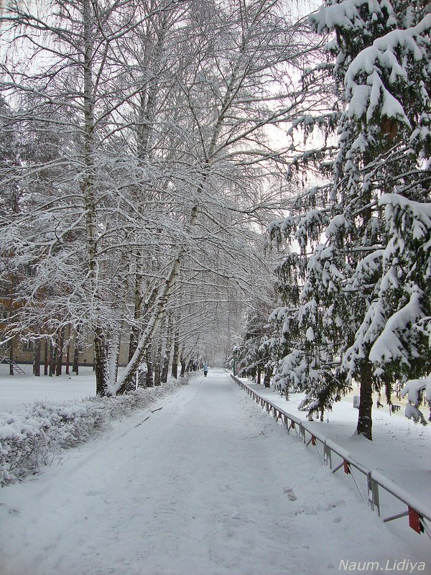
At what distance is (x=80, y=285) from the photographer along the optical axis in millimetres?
7562

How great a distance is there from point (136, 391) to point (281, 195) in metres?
8.80

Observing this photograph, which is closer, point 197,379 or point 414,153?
point 414,153

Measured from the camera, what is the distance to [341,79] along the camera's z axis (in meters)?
6.64

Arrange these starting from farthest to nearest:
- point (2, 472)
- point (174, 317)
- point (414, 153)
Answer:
point (174, 317), point (414, 153), point (2, 472)

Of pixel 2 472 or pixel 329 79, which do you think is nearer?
pixel 2 472

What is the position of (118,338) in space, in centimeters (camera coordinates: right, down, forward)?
(-331, 175, 1198)

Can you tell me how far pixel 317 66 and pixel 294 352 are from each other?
674 cm

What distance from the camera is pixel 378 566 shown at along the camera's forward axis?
129 inches

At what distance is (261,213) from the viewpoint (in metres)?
10.5

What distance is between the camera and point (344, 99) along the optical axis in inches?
240

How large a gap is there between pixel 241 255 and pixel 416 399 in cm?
618

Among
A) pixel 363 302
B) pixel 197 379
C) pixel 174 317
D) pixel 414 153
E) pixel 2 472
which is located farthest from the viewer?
pixel 197 379

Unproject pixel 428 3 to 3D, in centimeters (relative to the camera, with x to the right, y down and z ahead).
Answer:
(299, -398, 495)

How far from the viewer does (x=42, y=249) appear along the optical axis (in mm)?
8117

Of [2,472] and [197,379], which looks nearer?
[2,472]

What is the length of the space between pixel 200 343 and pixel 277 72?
3476 cm

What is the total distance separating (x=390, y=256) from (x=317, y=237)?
313 cm

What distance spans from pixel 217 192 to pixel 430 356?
280 inches

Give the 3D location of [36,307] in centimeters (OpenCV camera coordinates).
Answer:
(-494, 55, 974)

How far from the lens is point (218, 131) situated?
10.2 m

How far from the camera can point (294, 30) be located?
818cm

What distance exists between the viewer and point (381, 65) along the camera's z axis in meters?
4.54
